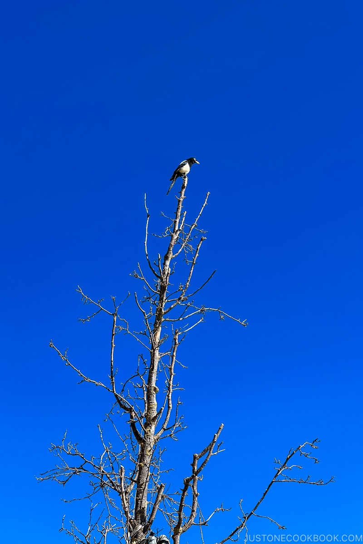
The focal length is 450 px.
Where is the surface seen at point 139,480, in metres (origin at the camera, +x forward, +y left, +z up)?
(4.07, 0.37, -1.88)

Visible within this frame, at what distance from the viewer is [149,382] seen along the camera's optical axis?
179 inches

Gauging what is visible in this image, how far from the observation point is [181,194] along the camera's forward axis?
218 inches

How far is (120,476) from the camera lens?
3865 millimetres

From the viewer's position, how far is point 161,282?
16.4 feet

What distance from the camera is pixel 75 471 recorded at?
4324 mm

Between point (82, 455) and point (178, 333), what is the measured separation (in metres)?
1.46

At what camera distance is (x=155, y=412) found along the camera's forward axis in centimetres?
446

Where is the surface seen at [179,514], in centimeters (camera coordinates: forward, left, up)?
(338, 2, -181)

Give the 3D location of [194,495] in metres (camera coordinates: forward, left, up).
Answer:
(3.42, -0.10, -1.69)

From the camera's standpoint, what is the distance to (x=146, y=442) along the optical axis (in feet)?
14.0

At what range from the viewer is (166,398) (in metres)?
4.36

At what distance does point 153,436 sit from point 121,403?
0.43 meters

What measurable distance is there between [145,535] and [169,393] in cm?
119

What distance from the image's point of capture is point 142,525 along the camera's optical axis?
3.80 m
